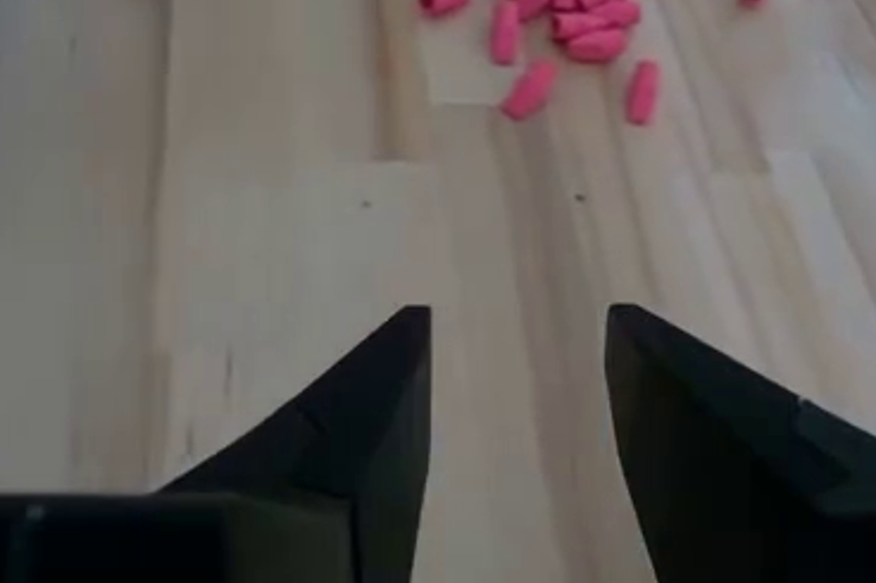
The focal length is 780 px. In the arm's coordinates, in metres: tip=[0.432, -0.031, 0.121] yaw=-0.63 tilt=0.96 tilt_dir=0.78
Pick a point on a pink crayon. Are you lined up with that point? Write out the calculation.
Pink crayon: at (648, 74)
Spot straight below the gripper: (389, 519)
Error right in the image: about 0.094 m
Error up in the image: about 0.171 m
Image right, in the arm's axes = (cos(yaw), sin(yaw)) = (cos(-0.63), sin(-0.63)) = (0.808, -0.589)
Image up, in the arm's axes = (-sin(yaw), cos(yaw)) = (0.589, 0.808)
Move = error right * image right + error up * image up = 0.094 * (0.808, -0.589) + 0.171 * (0.589, 0.808) = (0.177, 0.083) m
Target = tip + move = (0.432, -0.031) + (0.177, 0.083) = (0.609, 0.052) m
Length of the move = sqrt(0.177^2 + 0.083^2) = 0.195 m
Lined up (within 0.02 m)? 0.195 >= 0.02, so no
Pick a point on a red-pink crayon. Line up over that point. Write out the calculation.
Red-pink crayon: at (527, 98)
Spot straight below the gripper: (389, 519)
Error right in the image: about 0.044 m
Error up in the image: about 0.152 m
Image right, in the arm's axes = (cos(yaw), sin(yaw)) = (cos(-0.63), sin(-0.63)) = (0.808, -0.589)
Image up, in the arm's axes = (-sin(yaw), cos(yaw)) = (0.589, 0.808)
Move = error right * image right + error up * image up = 0.044 * (0.808, -0.589) + 0.152 * (0.589, 0.808) = (0.125, 0.097) m
Target = tip + move = (0.432, -0.031) + (0.125, 0.097) = (0.557, 0.066) m
Length of the move = sqrt(0.125^2 + 0.097^2) = 0.158 m
Already lined up (within 0.02 m)? 0.158 >= 0.02, so no
